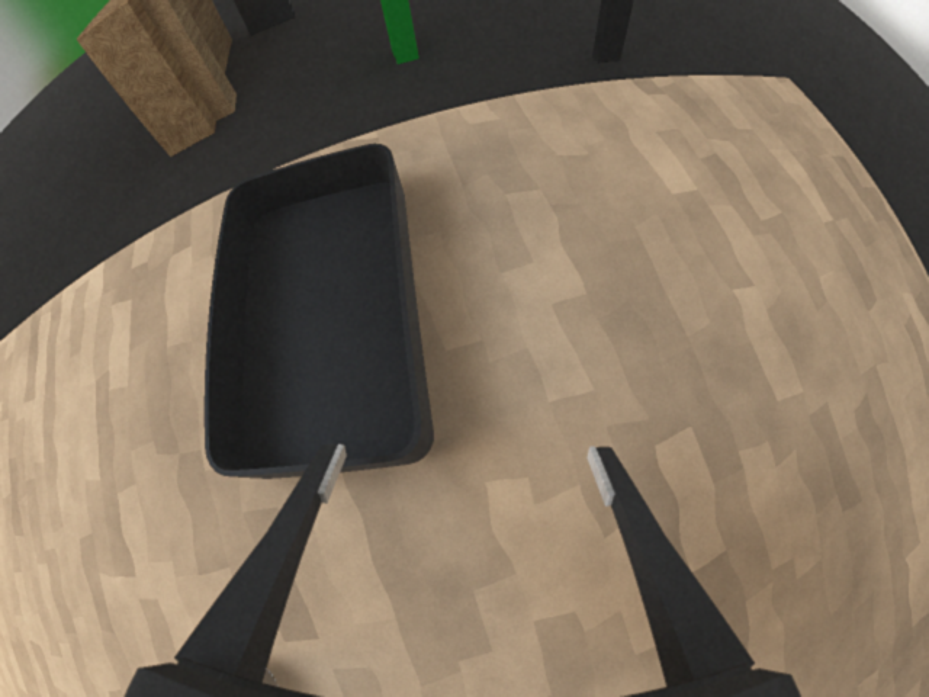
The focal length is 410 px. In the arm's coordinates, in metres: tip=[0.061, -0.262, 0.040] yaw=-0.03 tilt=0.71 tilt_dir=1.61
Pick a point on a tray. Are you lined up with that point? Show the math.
Tray: at (315, 321)
Where the gripper would land if lowered vertically: (472, 459)
Offset right in the image ≈ -0.076 m
Offset up in the image ≈ 0.062 m
Image right, in the arm's axes = (cos(yaw), sin(yaw)) = (cos(-0.03), sin(-0.03)) = (1.000, -0.030)
Image up, in the arm's axes = (-sin(yaw), cos(yaw)) = (0.030, 1.000)
Move = offset right × image right + offset up × image up = -0.076 × (1.000, -0.030) + 0.062 × (0.030, 1.000) = (-0.074, 0.064) m
New position = tip + move = (0.061, -0.262) + (-0.074, 0.064) = (-0.013, -0.198) m
Length of the move = √((-0.074)² + 0.064²) = 0.098 m
Lined up (within 0.02 m)? 0.098 ≥ 0.02, so no
